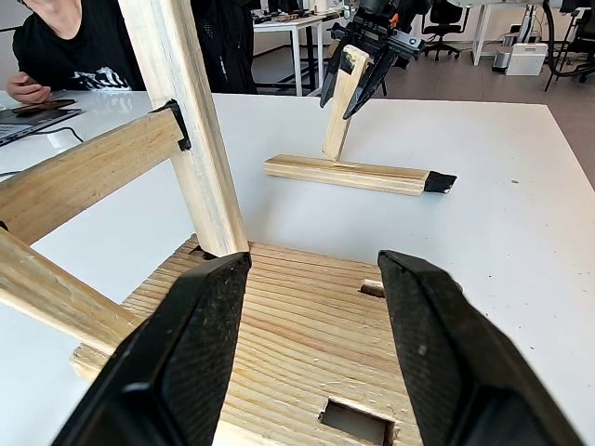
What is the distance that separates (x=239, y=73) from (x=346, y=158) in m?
0.777

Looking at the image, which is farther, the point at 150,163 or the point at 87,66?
the point at 87,66

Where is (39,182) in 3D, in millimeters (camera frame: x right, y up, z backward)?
(-111, 24, -117)

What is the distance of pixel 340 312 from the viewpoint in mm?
201

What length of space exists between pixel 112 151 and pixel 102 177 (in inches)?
0.56

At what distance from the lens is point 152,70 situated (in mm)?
164

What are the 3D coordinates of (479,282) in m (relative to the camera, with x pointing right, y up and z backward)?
(0.142, -0.034, -0.230)

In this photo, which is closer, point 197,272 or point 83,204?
point 197,272

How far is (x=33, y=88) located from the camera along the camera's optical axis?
75.0 cm

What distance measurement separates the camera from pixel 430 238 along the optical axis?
27.3 cm

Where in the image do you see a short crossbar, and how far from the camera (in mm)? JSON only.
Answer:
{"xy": [342, 107], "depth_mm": 301}

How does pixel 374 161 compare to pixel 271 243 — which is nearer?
pixel 271 243

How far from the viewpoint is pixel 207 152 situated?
18.5 centimetres

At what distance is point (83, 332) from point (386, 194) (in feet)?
0.982

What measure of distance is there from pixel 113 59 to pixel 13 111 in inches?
11.59

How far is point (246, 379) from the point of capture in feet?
0.557

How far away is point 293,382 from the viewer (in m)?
0.166

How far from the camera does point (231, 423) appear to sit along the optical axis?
0.499 ft
